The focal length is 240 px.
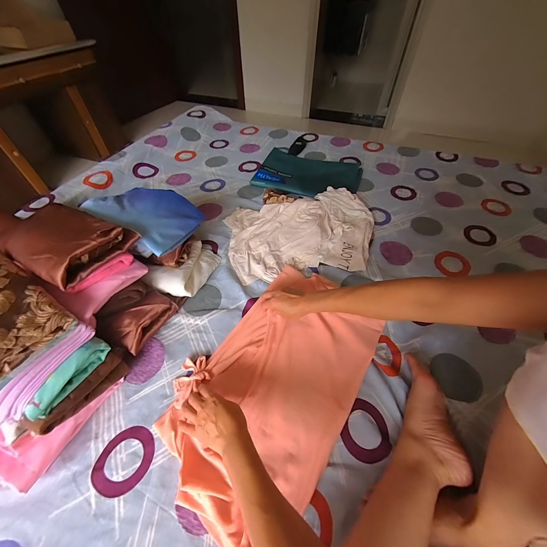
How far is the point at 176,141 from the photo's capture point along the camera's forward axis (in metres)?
1.058

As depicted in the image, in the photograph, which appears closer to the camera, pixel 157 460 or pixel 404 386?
pixel 157 460

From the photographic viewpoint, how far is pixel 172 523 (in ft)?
1.181

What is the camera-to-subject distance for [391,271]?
64.9cm

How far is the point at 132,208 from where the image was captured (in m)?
0.539

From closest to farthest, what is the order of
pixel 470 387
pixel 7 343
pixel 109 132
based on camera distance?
pixel 7 343
pixel 470 387
pixel 109 132

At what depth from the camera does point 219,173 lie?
3.156 ft

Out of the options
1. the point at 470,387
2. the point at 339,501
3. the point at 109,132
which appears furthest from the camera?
the point at 109,132

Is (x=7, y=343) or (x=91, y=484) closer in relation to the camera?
(x=7, y=343)

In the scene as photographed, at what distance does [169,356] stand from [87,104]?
5.779 ft

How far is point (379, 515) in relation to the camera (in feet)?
1.031

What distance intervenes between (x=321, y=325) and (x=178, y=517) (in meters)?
0.394

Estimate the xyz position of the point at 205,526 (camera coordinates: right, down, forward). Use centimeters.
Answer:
(-10.1, 37.2, 35.9)

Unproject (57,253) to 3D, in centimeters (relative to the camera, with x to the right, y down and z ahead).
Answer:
(-34.2, -3.1, 38.7)

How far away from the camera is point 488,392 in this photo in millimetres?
483

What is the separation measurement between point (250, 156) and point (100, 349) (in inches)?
34.94

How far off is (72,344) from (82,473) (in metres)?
0.207

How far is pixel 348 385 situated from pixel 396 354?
0.126 m

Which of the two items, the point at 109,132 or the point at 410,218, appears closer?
the point at 410,218

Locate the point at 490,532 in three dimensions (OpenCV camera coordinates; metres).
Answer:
(0.266, 0.317, 0.299)

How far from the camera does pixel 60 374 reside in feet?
1.262

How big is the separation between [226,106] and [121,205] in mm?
2278

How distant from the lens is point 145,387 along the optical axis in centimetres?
47.0
